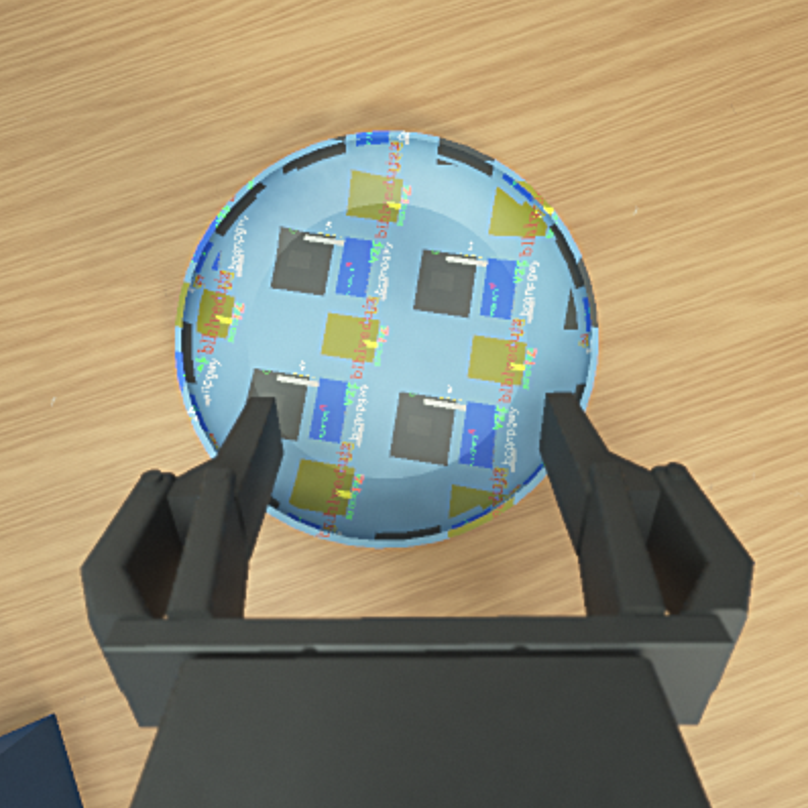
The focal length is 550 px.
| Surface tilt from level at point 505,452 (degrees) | 25 |
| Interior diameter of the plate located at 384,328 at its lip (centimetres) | 15.2 |
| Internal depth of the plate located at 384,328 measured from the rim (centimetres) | 1.6 |
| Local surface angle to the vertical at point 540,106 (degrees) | 90 |
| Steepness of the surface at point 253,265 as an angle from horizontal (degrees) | 22 |
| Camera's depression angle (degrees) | 86 |
